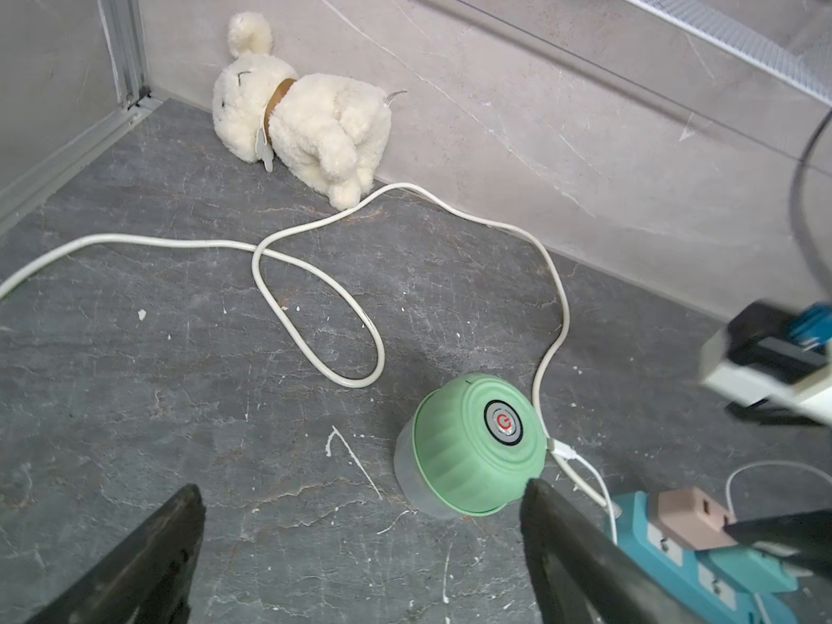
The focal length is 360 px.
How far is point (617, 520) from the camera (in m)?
0.339
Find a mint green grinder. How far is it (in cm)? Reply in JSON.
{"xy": [474, 442], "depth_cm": 23.1}
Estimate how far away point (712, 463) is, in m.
0.431
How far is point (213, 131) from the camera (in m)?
0.508
